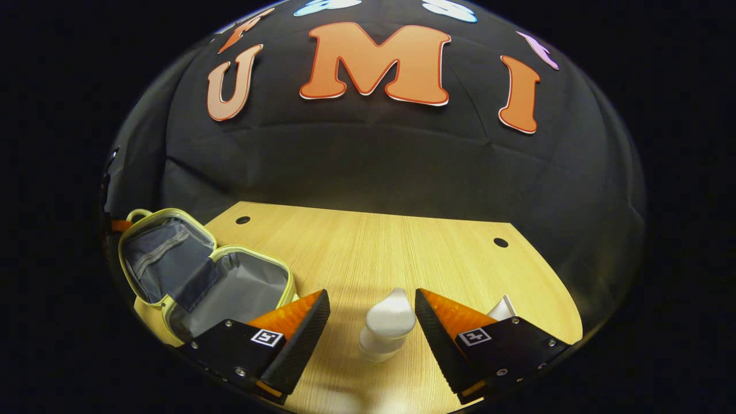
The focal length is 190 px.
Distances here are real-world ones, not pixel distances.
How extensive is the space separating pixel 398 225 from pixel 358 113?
14.23 inches

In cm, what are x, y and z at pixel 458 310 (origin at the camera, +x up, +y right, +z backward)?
(-7.7, 6.2, -10.1)

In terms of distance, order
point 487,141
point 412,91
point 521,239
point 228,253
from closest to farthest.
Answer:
point 228,253 → point 412,91 → point 487,141 → point 521,239

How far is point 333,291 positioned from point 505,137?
0.606 meters

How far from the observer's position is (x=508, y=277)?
340 millimetres

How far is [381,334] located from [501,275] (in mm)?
416

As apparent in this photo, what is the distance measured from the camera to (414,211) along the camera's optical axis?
0.562 meters

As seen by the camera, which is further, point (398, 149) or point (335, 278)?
point (398, 149)

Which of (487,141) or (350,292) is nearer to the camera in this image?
(350,292)

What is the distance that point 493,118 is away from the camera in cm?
34.1

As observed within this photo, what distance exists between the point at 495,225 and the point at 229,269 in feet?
2.636

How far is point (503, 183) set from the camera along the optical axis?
1.509 ft

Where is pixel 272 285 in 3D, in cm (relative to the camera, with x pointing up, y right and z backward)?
(-16.1, -18.9, -30.1)

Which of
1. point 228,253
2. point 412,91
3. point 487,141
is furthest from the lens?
point 487,141

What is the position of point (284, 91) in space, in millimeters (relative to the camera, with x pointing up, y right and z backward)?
(357, -218, -340)

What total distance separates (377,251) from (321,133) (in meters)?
0.363

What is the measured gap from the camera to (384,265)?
1.287ft

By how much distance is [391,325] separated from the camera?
10.5cm

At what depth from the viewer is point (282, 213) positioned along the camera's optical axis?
21.63 inches

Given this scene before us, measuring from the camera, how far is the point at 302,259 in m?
0.389

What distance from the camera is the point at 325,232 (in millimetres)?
484

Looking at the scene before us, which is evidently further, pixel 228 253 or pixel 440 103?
pixel 440 103

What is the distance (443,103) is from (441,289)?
475 mm
